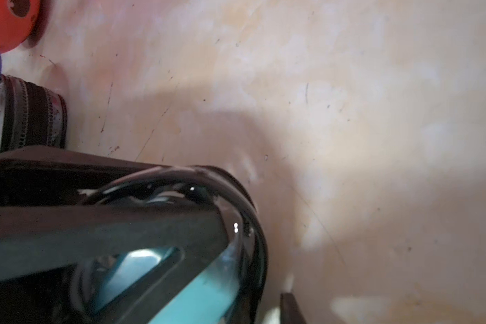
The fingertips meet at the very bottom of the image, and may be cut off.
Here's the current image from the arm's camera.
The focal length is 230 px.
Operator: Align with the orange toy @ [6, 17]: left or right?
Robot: Looks like left.
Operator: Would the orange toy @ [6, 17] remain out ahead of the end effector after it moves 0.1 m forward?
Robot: Yep
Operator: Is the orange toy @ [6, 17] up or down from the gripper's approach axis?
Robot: Move the gripper up.
